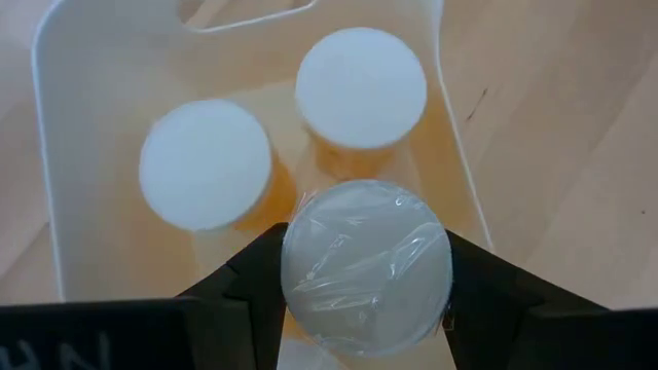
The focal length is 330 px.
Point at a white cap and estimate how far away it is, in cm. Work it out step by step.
Position in the image: (207, 152)
Opposite edges: (140, 173), (270, 157)
Size in the image = sqrt((270 - 140)**2 + (173 - 157)**2) = 131 px
True size ~ 4.3 cm
Depth = focal length * true size / size in the image = 330 * 4.3 / 131 = 10.8 cm
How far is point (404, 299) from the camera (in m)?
0.083
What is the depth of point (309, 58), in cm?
11.2
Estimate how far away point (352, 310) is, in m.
0.083
